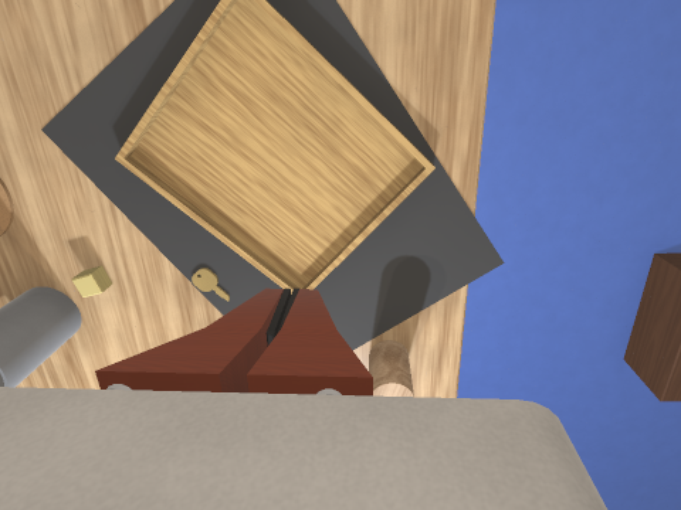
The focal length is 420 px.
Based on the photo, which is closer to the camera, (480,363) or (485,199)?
(485,199)

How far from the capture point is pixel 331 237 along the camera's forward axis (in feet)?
1.35

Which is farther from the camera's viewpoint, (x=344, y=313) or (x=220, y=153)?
(x=344, y=313)

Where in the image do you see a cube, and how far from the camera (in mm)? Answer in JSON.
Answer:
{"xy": [92, 281], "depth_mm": 428}

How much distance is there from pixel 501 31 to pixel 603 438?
1.63 m

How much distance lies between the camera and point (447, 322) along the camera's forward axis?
448 millimetres

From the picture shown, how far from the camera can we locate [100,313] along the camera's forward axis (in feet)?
1.54

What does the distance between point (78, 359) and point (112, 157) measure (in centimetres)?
25.0

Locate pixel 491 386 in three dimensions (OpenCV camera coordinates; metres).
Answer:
(0.597, 0.517, 1.633)

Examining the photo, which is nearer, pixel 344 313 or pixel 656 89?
pixel 344 313

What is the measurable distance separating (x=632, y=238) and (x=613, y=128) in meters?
0.38

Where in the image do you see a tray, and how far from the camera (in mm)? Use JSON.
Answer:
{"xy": [271, 148], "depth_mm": 380}

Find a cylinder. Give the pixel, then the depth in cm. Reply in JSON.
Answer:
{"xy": [390, 370], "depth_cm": 41.5}

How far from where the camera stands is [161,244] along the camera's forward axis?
430mm

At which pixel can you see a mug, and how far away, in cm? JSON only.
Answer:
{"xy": [7, 342], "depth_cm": 38.9}

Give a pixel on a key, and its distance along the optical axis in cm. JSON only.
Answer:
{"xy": [207, 282], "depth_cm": 44.1}

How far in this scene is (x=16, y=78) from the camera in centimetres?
37.5

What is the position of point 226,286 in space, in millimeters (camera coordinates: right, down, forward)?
(-119, 33, 446)

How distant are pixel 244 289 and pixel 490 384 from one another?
1.45 meters

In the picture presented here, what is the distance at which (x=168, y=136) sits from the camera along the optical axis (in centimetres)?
38.3

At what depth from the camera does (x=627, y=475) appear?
1.79 metres

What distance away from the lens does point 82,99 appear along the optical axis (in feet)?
1.24
